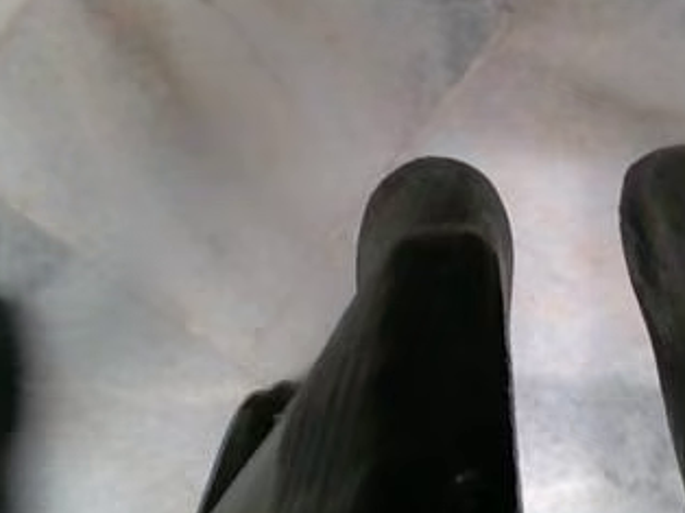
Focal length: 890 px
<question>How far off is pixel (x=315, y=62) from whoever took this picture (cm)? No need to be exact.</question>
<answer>65 cm</answer>
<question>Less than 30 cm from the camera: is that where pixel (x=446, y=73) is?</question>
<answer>no</answer>
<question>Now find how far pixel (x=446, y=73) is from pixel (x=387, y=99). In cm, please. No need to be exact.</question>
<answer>5 cm</answer>
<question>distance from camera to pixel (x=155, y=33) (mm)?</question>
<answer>658 mm</answer>
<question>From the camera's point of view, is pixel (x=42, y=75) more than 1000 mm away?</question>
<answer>no</answer>
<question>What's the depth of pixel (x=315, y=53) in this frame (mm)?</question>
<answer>645 mm</answer>
